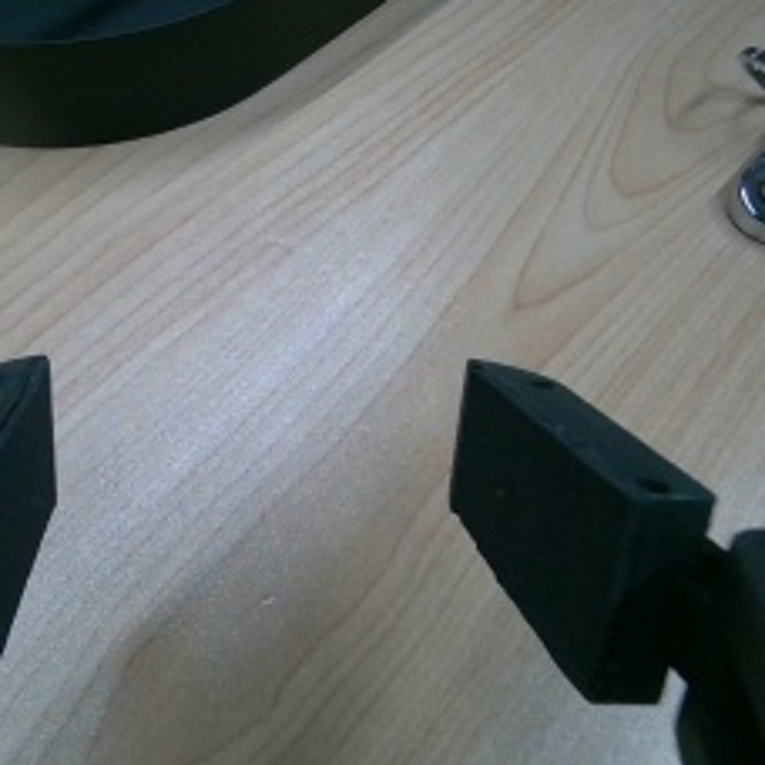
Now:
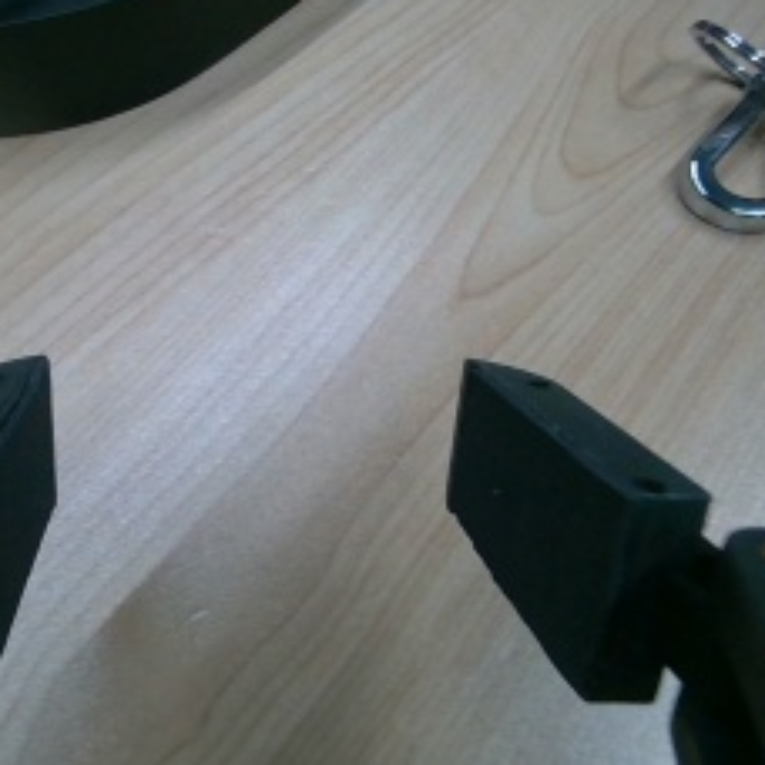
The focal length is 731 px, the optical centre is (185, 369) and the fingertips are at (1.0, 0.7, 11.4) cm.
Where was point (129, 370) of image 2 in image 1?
[196, 369]
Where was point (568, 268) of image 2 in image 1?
[620, 281]
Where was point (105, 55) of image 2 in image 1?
[170, 71]
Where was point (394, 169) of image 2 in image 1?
[448, 185]
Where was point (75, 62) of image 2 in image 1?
[141, 77]
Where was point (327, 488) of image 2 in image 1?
[389, 485]
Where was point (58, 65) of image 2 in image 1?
[125, 79]
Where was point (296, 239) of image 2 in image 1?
[355, 249]
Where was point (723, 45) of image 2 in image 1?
out of view
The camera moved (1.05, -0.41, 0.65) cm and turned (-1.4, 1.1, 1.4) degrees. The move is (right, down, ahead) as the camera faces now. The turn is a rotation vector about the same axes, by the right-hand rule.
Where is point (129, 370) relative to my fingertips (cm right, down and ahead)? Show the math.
Same point in image 1: (196, 369)
Lens distortion: small
With the camera's turn undone = (196, 369) rotated by (1.4, -1.1, -1.4) degrees = (182, 351)
Shift in x = 182 - 129 = 53 px
Pixels from centre = 182 - 185 = -3 px
Depth = (focal length × move right - pixels from centre × move ahead) / shift = (731 × 1.05 - (-3) × 0.65) / 53 = (767.55 - (-1.95)) / 53 = 769.5 / 53 = 14.5 cm
Right of the camera = (x - centre x) × depth / focal length = (129 - 185) × 14.5 / 731 = -1.1 cm
Down from the camera = (y - centre y) × depth / focal length = (370 - 369) × 14.5 / 731 = 0.0 cm
Offset = (right, down, depth) - fingertips = (-1.1, 0.0, 14.5) - (1.0, 0.7, 11.4) = (-2.1, -0.7, 3.1) cm
Would closing now pinch that exact spot? no
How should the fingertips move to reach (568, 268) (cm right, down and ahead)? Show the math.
Same point in image 1: (620, 281)
Lens distortion: small
With the camera's turn undone = (620, 281) rotated by (1.4, -1.1, -1.4) degrees = (600, 254)
Shift in x = 600 - 568 = 32 px
Pixels from centre = 600 - 185 = 415 px
Depth = (focal length × move right - pixels from centre × move ahead) / shift = (731 × 1.05 - 415 × 0.65) / 32 = (767.55 - 269.75) / 32 = 497.8 / 32 = 15.6 cm
Right of the camera = (x - centre x) × depth / focal length = (568 - 185) × 15.6 / 731 = 8.2 cm
Down from the camera = (y - centre y) × depth / focal length = (268 - 369) × 15.6 / 731 = -2.2 cm
Offset = (right, down, depth) - fingertips = (8.2, -2.2, 15.6) - (1.0, 0.7, 11.4) = (7.2, -2.9, 4.2) cm
Would closing now pinch that exact spot? no
